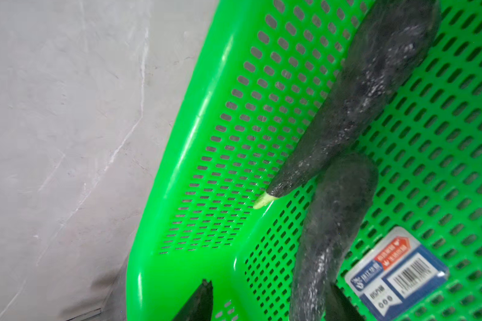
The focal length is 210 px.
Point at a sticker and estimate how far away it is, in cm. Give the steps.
Position in the image: (398, 272)
Endpoints: (365, 305), (426, 248)
Size in pixels = √((426 − 365)² + (305 − 248)²) = 83 px
True size ≈ 5.4 cm
Depth = focal length × true size / size in pixels = 210 × 5.4 / 83 = 13.7 cm
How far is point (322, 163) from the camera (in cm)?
14.5
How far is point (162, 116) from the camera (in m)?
0.270
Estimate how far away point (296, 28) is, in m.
0.118
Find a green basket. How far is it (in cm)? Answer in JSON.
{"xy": [468, 142], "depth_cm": 11.3}
